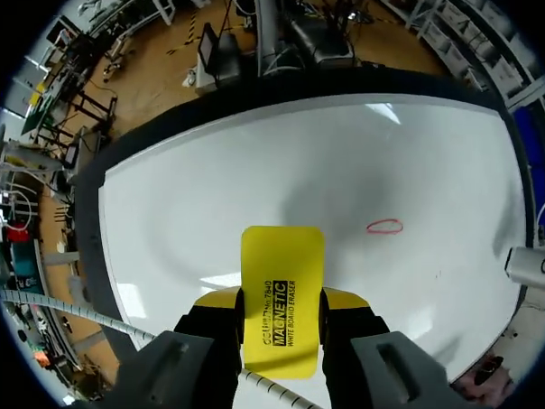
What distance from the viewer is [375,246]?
172mm

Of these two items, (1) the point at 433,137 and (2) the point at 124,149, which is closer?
(1) the point at 433,137

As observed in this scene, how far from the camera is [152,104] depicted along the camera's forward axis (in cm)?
111.4

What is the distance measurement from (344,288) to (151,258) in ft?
0.737

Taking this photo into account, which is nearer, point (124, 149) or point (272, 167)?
point (272, 167)

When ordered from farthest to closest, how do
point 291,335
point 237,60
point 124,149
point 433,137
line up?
point 237,60 → point 124,149 → point 433,137 → point 291,335

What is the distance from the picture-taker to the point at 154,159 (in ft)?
0.675

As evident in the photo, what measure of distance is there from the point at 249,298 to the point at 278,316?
0.018 metres

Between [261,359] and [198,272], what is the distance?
12.7 cm

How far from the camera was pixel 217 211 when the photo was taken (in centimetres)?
19.0

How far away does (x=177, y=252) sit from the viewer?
7.50 inches

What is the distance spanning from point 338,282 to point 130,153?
1.040ft

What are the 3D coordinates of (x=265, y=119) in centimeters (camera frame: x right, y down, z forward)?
(-0.8, -9.4, 19.6)

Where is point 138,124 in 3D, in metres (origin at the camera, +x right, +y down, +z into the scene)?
(-1.050, -0.625, 1.114)

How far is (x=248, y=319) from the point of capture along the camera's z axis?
9.0 centimetres

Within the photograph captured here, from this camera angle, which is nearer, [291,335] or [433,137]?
[291,335]

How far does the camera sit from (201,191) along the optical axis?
194mm

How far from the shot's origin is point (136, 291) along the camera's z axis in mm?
191

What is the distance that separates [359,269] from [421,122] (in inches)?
8.21

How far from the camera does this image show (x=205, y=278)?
0.606 feet

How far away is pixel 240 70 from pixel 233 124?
75.5 centimetres

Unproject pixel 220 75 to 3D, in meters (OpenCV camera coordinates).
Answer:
(-0.246, -0.594, 0.708)

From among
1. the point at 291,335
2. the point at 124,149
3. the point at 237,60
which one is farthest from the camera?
the point at 237,60
